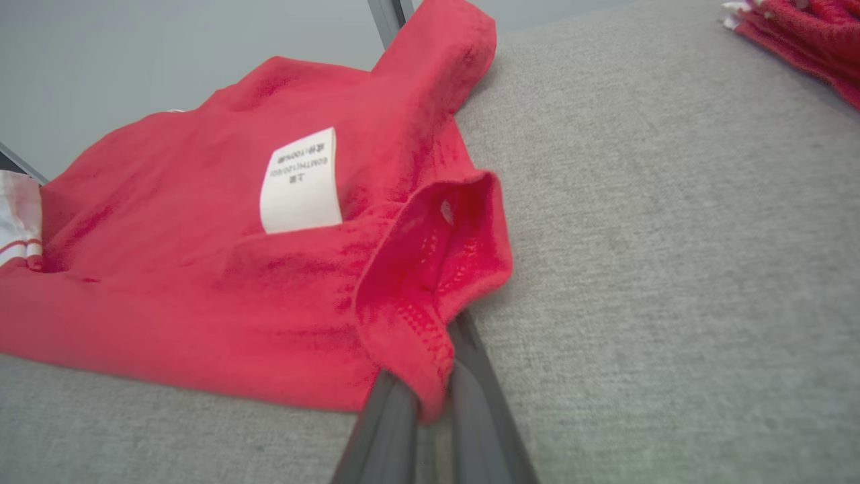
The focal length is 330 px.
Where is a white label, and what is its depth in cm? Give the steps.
Location: (299, 206)
Endpoints: (295, 141), (302, 228)
Apparent span = √((302 − 295)² + (228 − 141)²) = 87 px
Actual span ≈ 3.0 cm
Depth = focal length × actual span ÷ apparent span = 330 × 3.0 ÷ 87 = 11.4 cm
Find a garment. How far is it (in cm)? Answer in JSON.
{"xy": [192, 301], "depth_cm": 12.7}
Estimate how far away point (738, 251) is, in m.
0.089
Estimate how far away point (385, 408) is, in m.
0.065
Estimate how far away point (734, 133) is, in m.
0.116
